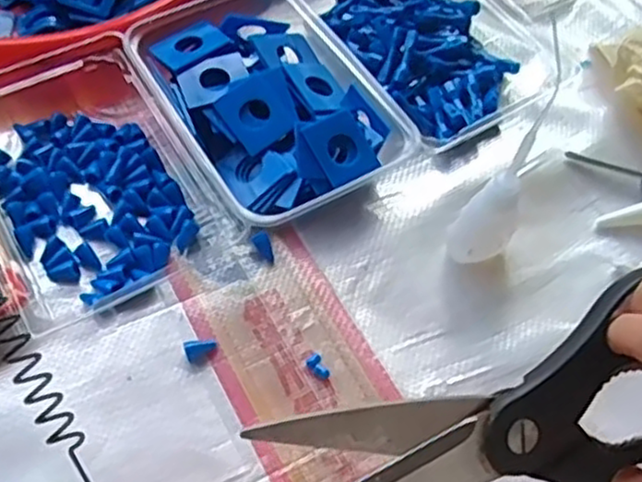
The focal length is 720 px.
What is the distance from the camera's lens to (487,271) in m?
0.40

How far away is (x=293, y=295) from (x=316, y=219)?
0.05 meters

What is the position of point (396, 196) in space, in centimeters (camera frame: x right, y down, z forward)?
(4.4, -2.6, 42.0)

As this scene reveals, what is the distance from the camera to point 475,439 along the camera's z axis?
272mm

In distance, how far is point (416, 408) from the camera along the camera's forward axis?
0.27 meters

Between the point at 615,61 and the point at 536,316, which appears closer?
the point at 536,316

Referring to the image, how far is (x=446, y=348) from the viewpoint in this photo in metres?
0.37

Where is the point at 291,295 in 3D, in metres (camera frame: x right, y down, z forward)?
(-0.016, 0.028, 0.379)

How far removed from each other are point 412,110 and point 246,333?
6.83 inches

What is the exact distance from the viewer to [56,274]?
0.38 m

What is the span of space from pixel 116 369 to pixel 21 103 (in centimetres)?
19.5

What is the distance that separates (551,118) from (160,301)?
0.26 metres

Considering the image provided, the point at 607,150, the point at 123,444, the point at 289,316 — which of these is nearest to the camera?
the point at 123,444

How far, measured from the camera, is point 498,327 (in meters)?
0.38

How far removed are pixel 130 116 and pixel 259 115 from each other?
87mm

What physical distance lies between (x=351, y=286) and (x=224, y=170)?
0.10 meters

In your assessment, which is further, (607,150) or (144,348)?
(607,150)

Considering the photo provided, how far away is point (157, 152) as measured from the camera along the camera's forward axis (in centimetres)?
42.2

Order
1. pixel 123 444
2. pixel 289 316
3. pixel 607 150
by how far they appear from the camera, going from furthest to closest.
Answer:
1. pixel 607 150
2. pixel 289 316
3. pixel 123 444

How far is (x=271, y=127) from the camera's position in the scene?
0.41 metres

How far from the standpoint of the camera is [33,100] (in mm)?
446

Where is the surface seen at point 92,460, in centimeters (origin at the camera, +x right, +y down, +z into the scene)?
(-10.4, 10.0, 32.8)
